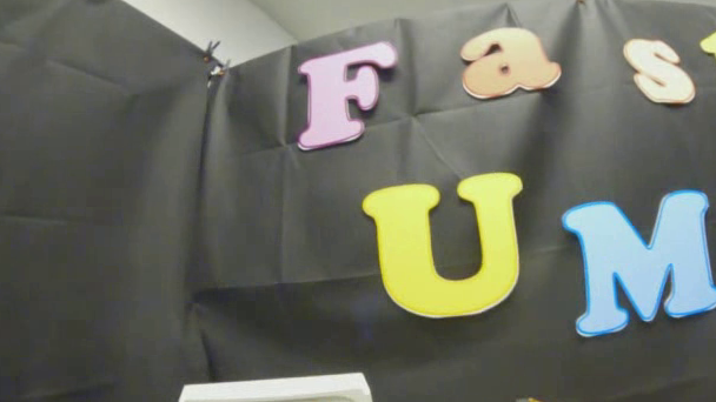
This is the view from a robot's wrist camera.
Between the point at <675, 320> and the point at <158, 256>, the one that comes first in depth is the point at <675, 320>.
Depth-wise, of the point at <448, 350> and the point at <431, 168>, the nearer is the point at <448, 350>.
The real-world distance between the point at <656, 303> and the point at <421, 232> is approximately 22 inches.
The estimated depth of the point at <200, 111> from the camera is 46 inches.
